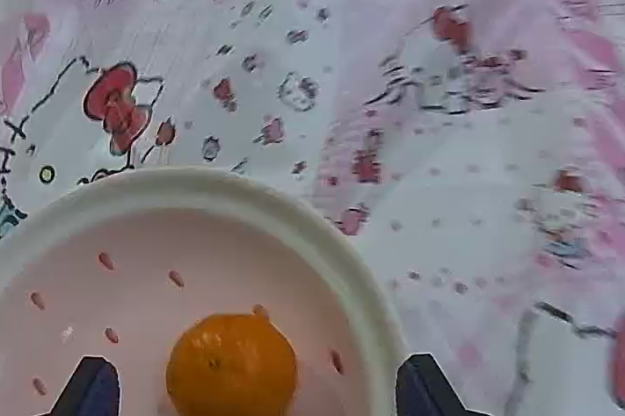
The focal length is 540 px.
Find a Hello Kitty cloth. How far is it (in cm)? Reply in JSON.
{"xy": [618, 54], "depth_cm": 19.3}
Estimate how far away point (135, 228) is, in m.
0.220
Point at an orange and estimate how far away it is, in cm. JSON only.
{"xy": [232, 371], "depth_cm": 16.3}
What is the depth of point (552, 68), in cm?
20.1
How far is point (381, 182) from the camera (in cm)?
20.5
